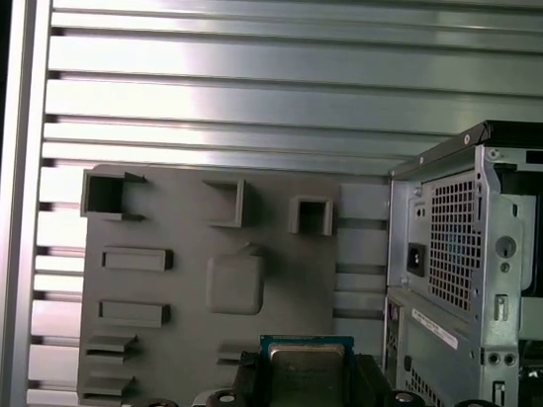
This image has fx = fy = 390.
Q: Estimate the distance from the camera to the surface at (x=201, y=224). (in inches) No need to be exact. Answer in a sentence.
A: From where the picture was taken, the surface at (x=201, y=224) is about 13 inches away.
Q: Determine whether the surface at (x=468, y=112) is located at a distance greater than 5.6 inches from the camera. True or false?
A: True.
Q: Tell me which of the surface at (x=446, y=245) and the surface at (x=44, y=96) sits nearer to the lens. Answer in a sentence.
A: Of the surface at (x=446, y=245) and the surface at (x=44, y=96), the camera is closer to the surface at (x=446, y=245).
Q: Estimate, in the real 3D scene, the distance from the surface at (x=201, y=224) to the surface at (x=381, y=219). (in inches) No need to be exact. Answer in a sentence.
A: In the real scene, the surface at (x=201, y=224) and the surface at (x=381, y=219) are separated by 6 inches, point to point.
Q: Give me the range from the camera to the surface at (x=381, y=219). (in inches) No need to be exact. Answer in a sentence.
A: The surface at (x=381, y=219) appears at a camera distance of 14 inches.
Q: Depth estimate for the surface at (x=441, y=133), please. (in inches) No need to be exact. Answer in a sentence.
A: From the lens, the surface at (x=441, y=133) is about 14 inches away.
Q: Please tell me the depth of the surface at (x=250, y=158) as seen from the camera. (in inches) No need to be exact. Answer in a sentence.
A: The camera is separated from the surface at (x=250, y=158) by 14 inches.
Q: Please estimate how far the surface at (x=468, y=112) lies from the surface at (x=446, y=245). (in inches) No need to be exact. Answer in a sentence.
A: The straight-line distance between the surface at (x=468, y=112) and the surface at (x=446, y=245) is 6 inches.
